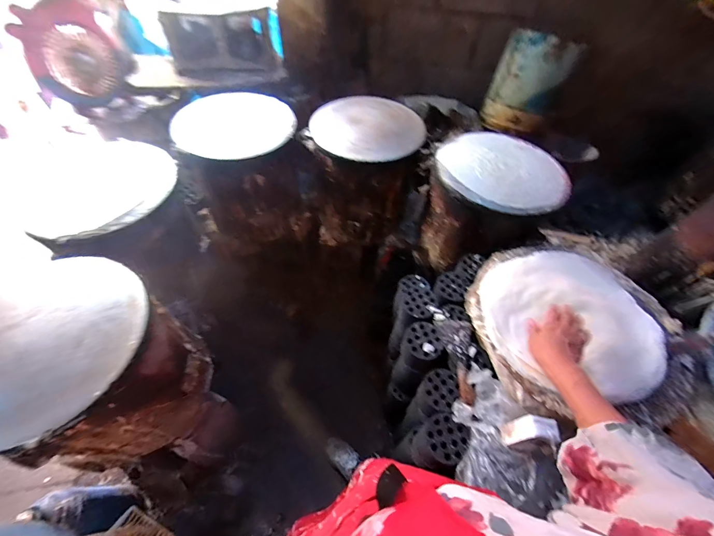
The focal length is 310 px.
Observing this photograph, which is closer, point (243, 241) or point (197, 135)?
point (197, 135)

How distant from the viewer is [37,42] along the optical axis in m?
0.854

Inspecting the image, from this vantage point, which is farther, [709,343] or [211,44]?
[211,44]

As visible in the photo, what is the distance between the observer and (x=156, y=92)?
1.115 m

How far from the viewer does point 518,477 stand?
0.608m

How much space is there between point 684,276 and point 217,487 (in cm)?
176.0

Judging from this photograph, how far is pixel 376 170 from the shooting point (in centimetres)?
98.7

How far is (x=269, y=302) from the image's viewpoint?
1435 millimetres

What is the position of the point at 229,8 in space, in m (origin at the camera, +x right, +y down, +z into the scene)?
(-0.459, -0.935, 1.126)

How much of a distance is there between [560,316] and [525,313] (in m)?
0.103

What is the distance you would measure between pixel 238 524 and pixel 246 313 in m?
0.758

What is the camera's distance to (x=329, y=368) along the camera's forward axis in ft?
4.859

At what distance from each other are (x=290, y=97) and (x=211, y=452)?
1398 millimetres

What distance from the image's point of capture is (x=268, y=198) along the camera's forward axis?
1.090 metres

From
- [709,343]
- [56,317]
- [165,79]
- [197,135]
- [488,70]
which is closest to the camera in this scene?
[56,317]

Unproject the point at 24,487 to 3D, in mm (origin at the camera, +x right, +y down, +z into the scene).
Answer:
(-1178, 776, 1107)

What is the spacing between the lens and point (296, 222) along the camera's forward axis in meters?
1.279

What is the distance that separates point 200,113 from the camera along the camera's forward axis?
102.3cm

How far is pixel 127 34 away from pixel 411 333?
1606 mm

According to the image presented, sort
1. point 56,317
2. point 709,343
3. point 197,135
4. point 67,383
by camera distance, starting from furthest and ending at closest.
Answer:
point 197,135, point 709,343, point 56,317, point 67,383

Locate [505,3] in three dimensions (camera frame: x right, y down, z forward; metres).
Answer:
(0.526, -0.935, 1.107)

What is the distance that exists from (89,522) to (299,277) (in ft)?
3.352

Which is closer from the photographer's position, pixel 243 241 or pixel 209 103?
pixel 209 103
